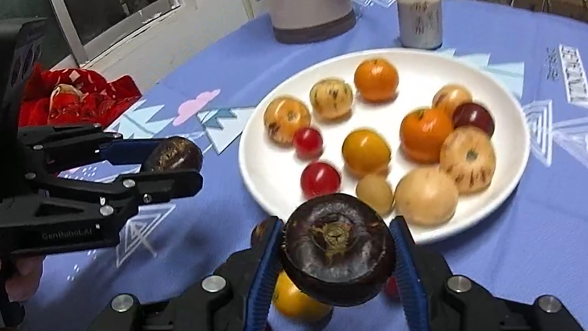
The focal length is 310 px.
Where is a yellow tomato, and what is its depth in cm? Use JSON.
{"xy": [366, 154], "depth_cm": 23.4}
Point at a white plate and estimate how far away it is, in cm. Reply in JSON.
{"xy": [270, 169], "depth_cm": 27.4}
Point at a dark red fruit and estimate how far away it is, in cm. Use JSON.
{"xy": [473, 114], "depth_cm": 23.9}
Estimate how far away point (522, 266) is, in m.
0.178
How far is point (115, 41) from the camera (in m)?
1.079
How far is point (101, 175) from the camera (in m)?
0.337
